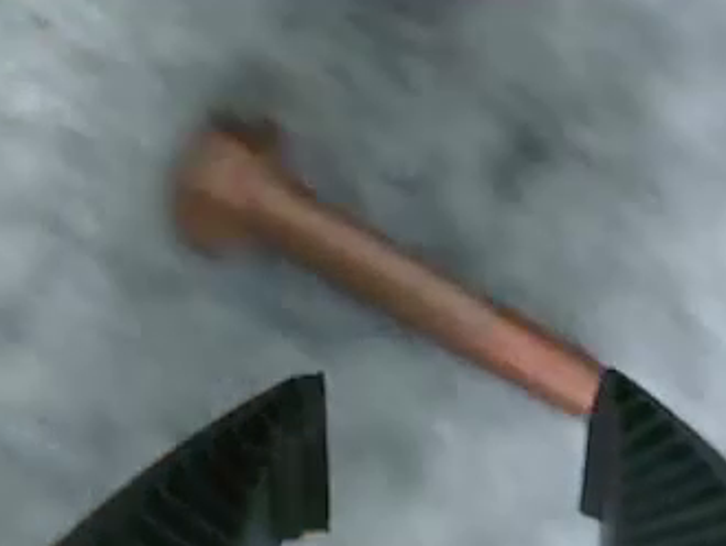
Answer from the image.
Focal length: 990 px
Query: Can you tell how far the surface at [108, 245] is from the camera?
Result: Close to 14 centimetres.
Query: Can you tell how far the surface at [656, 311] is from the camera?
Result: Close to 16 centimetres.
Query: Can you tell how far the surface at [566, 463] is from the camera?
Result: Close to 16 centimetres.
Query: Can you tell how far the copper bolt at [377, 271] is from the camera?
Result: Close to 14 centimetres.
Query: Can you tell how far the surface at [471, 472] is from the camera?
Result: Close to 16 centimetres.
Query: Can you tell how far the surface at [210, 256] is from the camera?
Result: Close to 14 centimetres.
